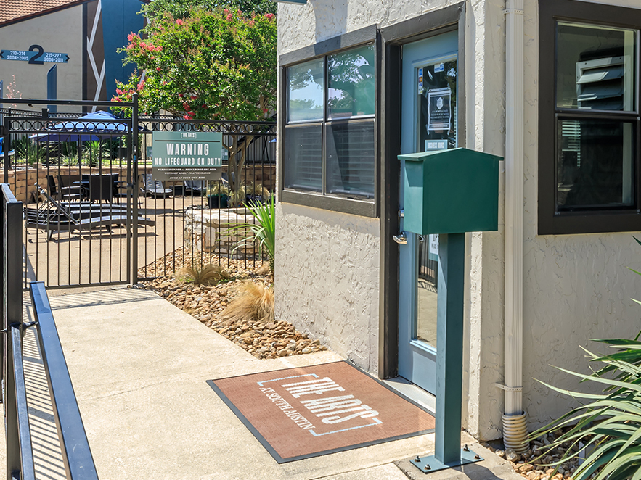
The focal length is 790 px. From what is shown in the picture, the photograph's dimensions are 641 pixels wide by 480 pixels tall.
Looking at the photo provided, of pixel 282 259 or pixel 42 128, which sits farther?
pixel 42 128

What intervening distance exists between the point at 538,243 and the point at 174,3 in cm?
2858

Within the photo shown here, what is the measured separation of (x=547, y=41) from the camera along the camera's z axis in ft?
14.4

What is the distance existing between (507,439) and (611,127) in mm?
2025

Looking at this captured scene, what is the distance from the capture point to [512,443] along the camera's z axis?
14.9 feet

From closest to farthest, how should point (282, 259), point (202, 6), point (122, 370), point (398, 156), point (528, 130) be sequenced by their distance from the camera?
point (528, 130)
point (398, 156)
point (122, 370)
point (282, 259)
point (202, 6)

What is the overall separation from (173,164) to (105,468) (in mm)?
5783

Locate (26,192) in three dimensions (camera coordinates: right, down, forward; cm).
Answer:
(-638, -119, 2036)

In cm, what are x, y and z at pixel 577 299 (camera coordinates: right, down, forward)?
(157, 37, 464)

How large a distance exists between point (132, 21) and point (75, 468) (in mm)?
38185

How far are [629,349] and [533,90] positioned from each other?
5.25 ft

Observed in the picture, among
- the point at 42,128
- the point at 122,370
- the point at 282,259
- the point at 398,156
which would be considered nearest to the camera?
the point at 398,156

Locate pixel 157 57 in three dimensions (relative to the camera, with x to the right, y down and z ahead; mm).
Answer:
(-4368, -5295, 24115)

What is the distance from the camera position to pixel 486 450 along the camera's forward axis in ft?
15.2

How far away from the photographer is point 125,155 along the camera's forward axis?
19705mm

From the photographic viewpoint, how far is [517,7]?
4.27m

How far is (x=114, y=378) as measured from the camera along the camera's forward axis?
6.64 metres

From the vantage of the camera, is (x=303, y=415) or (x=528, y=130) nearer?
(x=528, y=130)

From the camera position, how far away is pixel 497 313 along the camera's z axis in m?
4.62

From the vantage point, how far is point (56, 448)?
5.65 metres

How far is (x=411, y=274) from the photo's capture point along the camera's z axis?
5818mm

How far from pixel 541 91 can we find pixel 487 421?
1990mm

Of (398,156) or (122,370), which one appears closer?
(398,156)
